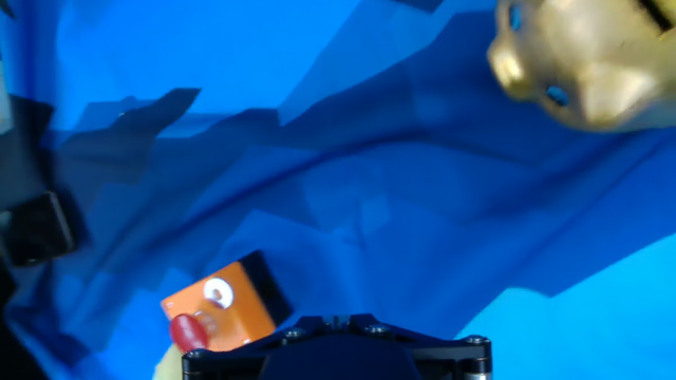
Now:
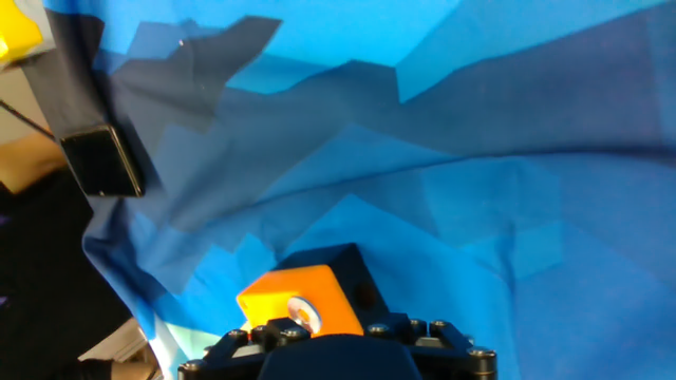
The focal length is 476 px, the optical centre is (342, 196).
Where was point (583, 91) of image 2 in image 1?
[378, 105]
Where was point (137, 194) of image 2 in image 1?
[69, 249]
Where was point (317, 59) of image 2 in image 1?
[225, 111]
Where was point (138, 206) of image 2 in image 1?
[66, 266]
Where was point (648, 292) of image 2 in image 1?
[436, 224]
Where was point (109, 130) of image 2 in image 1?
[49, 194]
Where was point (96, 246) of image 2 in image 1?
[20, 315]
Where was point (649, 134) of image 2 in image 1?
[413, 123]
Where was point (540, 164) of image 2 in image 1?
[367, 157]
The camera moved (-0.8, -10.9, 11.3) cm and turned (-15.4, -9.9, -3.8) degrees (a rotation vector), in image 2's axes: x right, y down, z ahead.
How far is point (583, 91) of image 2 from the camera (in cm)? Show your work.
Match in image 1: (378, 105)
Lens distortion: small
Without the rotation = (378, 105) rotated by (15.4, 9.9, 3.8) degrees = (482, -38)
Parallax in y = -38 - 91 = -129 px
Pixels from centre = -38 - 196 = -234 px
Depth = (focal length * move down - pixels from centre * move ahead) / parallax = (476 * (-10.9) - (-234) * 11.3) / (-129) = (-5188.4 - (-2644.2)) / (-129) = -2544.2 / (-129) = 19.7 cm
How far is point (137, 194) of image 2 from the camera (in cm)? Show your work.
Match in image 1: (69, 249)
Lens distortion: small
Without the rotation = (69, 249) rotated by (15.4, 9.9, 3.8) degrees = (169, 106)
Parallax in y = 106 - 194 = -88 px
Pixels from centre = 106 - 196 = -90 px
Depth = (focal length * move down - pixels from centre * move ahead) / parallax = (476 * (-10.9) - (-90) * 11.3) / (-88) = (-5188.4 - (-1017)) / (-88) = -4171.4 / (-88) = 47.4 cm
